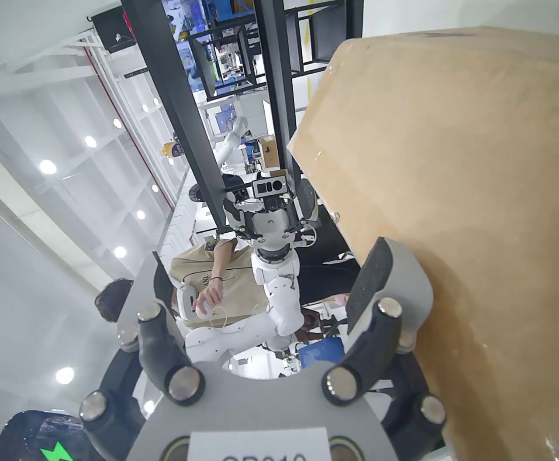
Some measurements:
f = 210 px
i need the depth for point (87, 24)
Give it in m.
2.46 meters.
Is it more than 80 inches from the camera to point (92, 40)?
yes
